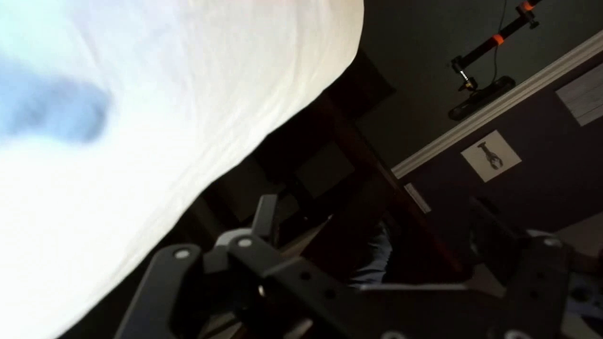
Determine the additional camera distance of the point at <453, 267> over the point at <262, 222>. Roughly is fine.
~0.9 metres

Could you check if the dark wall located at <544, 155> is closer to the camera than 1.3 metres? Return a boolean.
false

camera to the point at <517, 87> distance pls
Roughly is fine.
~2.0 metres

Quick one: depth of the point at <551, 28>? Roughly is fine.
~1.8 metres

